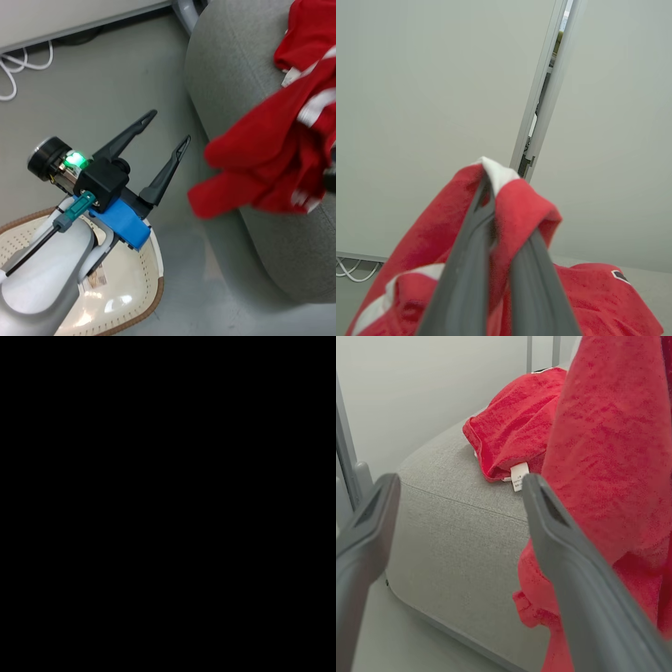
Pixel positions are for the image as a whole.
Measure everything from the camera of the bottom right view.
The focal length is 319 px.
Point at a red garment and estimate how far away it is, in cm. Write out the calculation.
Location: (515, 424)
Opposite edges: (492, 482), (521, 376)
Size in pixels = √((521 − 492)² + (482 − 376)²) = 110 px
Real size ≈ 14.9 cm
Depth = focal length × real size / size in pixels = 319 × 14.9 / 110 = 43.2 cm
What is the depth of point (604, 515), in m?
0.154
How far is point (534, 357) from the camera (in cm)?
147.4
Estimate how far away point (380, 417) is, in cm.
78.1
